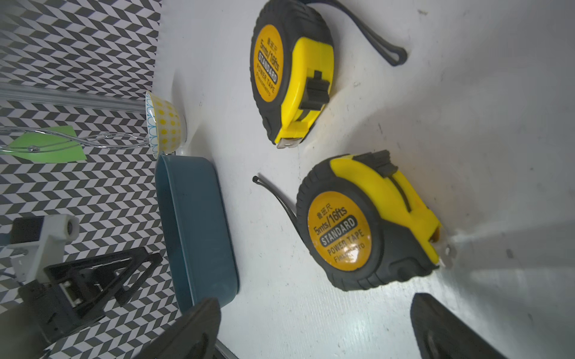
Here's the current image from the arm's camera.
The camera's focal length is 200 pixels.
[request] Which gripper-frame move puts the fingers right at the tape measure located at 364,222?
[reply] right: 2.5 cm, up: 3.3 cm, forward: 1.3 cm
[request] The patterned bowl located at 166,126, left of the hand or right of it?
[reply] left
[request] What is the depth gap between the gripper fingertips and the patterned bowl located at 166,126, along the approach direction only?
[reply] 30.2 cm
